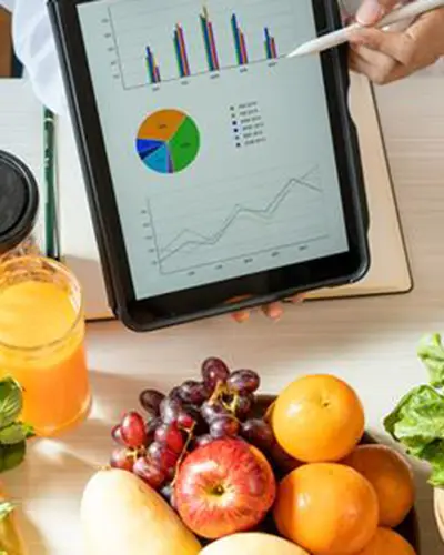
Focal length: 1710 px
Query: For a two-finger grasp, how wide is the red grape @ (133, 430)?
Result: I'd say 0.02 meters.
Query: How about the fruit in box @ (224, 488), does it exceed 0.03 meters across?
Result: yep
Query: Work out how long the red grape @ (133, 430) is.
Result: Maybe 0.03 meters.
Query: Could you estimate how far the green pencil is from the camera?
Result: It's 1.53 meters away.
